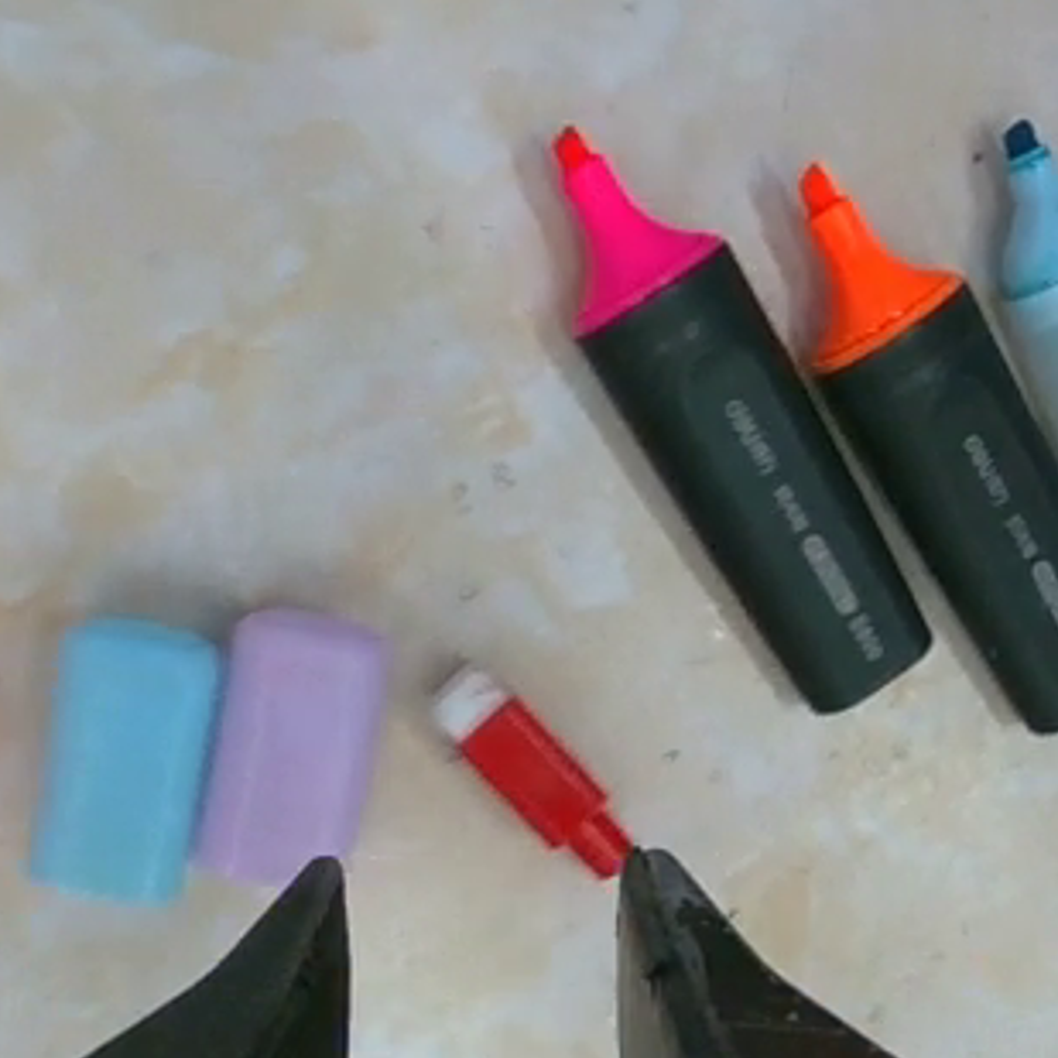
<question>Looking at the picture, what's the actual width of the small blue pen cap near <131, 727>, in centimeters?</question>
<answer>2.3</answer>
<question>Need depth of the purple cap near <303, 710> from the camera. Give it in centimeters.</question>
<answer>21.8</answer>
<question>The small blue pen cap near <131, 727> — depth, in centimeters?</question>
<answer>21.4</answer>
